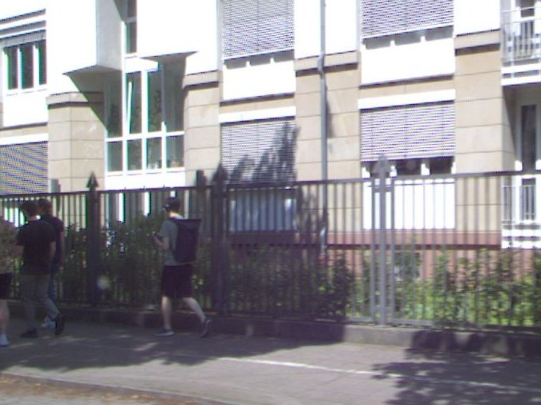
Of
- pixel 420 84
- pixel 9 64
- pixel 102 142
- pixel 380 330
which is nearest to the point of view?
pixel 380 330

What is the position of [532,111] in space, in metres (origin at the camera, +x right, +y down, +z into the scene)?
(6.09, -2.04, 17.87)

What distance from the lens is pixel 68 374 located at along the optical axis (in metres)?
8.27

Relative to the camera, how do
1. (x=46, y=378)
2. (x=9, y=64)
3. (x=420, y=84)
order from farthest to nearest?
1. (x=9, y=64)
2. (x=420, y=84)
3. (x=46, y=378)

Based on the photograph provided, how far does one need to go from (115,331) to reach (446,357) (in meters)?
4.86

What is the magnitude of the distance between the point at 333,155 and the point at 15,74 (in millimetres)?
14686

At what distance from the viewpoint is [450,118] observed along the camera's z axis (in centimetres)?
1522

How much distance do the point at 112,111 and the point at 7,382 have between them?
14625 mm

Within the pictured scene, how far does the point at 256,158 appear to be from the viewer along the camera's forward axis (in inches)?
709

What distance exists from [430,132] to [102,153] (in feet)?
32.5

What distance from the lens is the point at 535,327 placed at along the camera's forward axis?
9.81 m

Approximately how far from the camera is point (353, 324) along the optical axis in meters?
10.4

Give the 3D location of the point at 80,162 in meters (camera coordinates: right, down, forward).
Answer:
(-5.01, -1.00, 21.69)

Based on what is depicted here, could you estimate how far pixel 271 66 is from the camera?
59.1 feet

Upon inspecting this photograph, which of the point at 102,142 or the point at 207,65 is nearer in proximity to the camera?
the point at 207,65

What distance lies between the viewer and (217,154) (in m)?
18.7

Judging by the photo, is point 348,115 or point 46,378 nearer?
point 46,378

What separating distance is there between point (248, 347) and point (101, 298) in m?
3.83

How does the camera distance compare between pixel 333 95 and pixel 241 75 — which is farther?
pixel 241 75

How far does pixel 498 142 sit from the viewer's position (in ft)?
47.7

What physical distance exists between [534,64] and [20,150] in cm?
1488

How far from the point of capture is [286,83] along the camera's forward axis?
1775 centimetres

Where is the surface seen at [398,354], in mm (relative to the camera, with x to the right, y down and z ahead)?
(1448, 1637, 8669)
